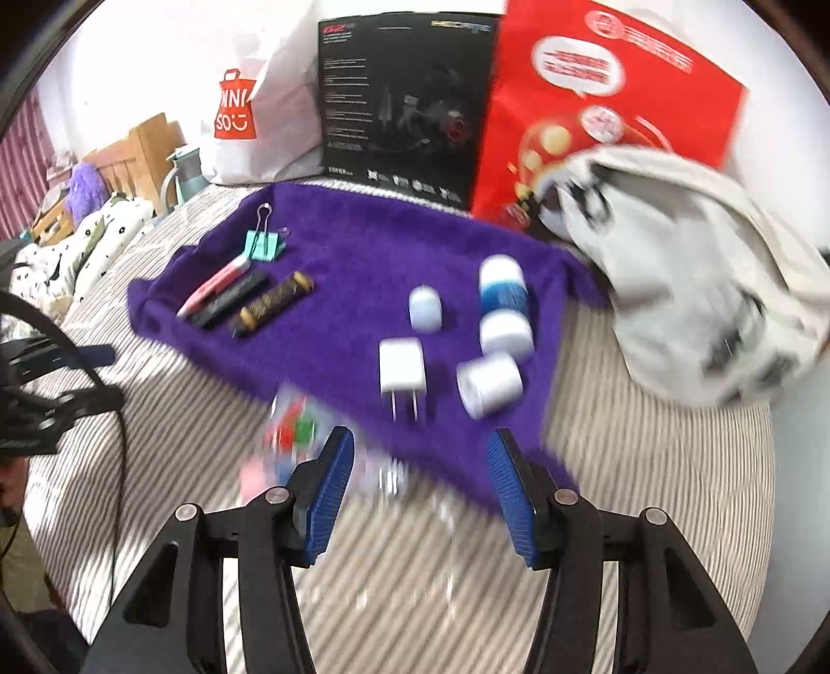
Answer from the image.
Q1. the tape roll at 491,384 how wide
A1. about 4.0cm

